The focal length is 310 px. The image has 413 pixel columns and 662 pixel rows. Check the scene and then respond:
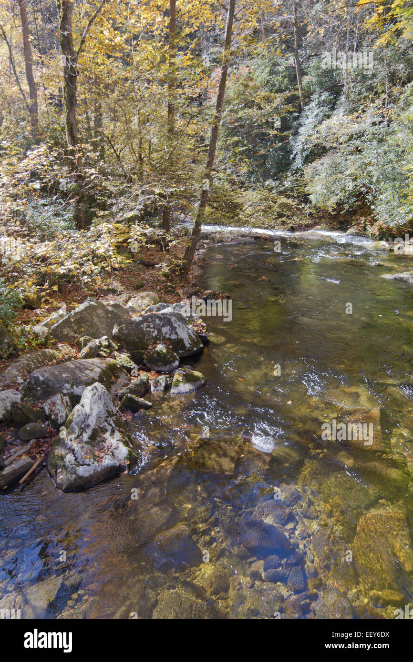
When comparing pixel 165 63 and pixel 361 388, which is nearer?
pixel 361 388

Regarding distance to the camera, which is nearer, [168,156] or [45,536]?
[45,536]

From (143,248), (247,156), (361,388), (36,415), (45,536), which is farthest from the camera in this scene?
(247,156)

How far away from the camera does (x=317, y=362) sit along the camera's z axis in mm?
7164

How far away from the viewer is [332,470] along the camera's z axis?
4.44 meters

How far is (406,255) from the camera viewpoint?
50.8 ft

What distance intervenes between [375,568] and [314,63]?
2978cm

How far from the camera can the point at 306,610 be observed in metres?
2.97

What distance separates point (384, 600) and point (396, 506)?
1.17 meters

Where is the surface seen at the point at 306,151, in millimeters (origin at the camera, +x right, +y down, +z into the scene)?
(7327, -13105, 22516)

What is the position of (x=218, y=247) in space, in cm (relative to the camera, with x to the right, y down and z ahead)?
(72, -499, 1838)

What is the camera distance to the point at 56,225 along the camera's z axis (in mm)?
8586

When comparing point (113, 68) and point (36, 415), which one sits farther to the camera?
point (113, 68)

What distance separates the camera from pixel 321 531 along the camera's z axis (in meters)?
3.66

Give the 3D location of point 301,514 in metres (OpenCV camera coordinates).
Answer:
(1.19, 2.30, 3.87)

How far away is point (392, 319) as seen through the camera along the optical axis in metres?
9.19

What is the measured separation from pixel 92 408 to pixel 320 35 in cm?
3111

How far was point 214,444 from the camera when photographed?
5027mm

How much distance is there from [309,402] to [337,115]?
850 inches

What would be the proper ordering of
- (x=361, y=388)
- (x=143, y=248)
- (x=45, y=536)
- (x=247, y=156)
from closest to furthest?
(x=45, y=536) → (x=361, y=388) → (x=143, y=248) → (x=247, y=156)

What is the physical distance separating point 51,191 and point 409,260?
16.0 meters

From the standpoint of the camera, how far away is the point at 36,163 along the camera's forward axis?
615 cm

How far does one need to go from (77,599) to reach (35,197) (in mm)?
7922
